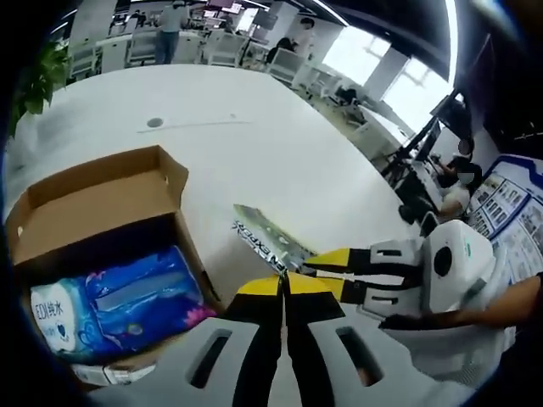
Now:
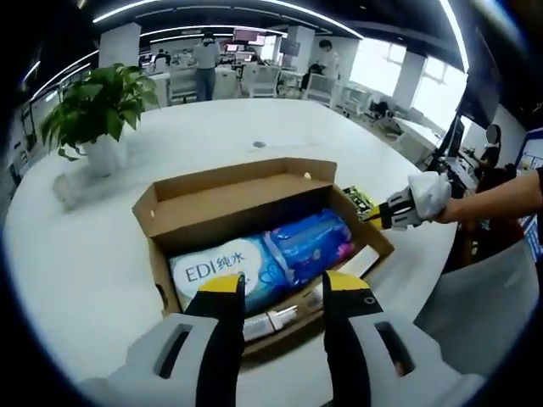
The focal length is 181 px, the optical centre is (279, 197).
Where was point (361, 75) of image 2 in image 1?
[335, 60]
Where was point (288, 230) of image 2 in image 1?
[112, 278]
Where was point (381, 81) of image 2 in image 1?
[355, 69]
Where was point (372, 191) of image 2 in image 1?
[292, 199]
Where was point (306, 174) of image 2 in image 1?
[166, 178]
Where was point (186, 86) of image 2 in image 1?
[144, 49]
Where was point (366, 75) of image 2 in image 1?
[341, 60]
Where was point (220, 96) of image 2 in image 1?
[179, 61]
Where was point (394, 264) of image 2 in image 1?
hidden
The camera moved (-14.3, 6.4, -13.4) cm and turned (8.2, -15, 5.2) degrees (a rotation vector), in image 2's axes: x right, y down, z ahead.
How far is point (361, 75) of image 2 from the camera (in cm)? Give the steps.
Match in image 1: (335, 60)
Lens distortion: too large to triangulate
Depth by eye ≈ 410.4 cm
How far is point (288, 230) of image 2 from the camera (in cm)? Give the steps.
Match in image 1: (112, 278)
Lens distortion: too large to triangulate
Depth by eye ≈ 26.4 cm
